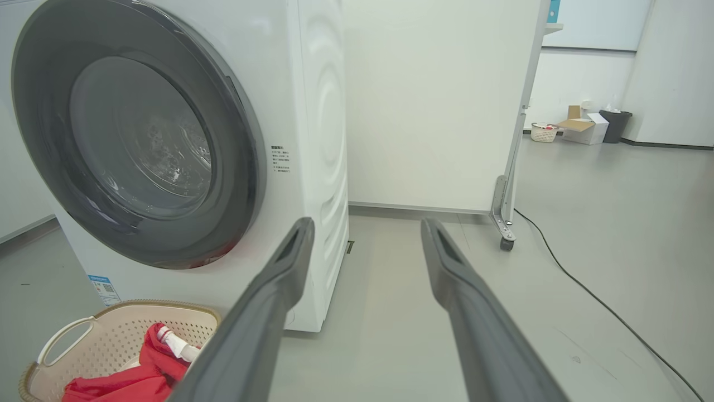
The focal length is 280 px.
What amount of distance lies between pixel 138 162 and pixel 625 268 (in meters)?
1.423

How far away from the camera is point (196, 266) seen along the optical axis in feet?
1.767

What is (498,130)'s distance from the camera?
3.355ft

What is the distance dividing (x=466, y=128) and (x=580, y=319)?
72.0cm

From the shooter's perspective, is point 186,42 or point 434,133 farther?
point 434,133

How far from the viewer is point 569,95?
2.827 meters

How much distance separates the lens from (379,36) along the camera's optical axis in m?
0.948

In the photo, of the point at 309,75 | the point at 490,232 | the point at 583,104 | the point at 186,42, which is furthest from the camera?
the point at 583,104

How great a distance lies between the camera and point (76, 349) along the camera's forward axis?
0.504 m

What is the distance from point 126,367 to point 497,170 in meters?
1.286

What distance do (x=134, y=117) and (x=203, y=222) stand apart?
233mm

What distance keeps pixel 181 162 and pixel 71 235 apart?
1.227 ft

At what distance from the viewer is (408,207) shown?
1198 millimetres

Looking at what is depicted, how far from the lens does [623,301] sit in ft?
2.486

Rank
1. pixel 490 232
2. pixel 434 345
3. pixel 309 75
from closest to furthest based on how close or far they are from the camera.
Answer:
pixel 309 75, pixel 434 345, pixel 490 232

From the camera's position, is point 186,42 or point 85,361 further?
point 85,361

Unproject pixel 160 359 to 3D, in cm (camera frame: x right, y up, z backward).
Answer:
(-36.4, -25.2, -49.9)

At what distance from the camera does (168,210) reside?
0.561m

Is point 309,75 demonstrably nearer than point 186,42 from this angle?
No

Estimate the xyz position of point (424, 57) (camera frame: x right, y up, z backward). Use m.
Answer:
(0.240, 0.584, -0.955)

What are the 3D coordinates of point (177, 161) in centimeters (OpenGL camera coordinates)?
(-34.8, 12.1, -52.7)

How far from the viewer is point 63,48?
394 mm

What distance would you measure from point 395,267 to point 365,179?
0.423 meters
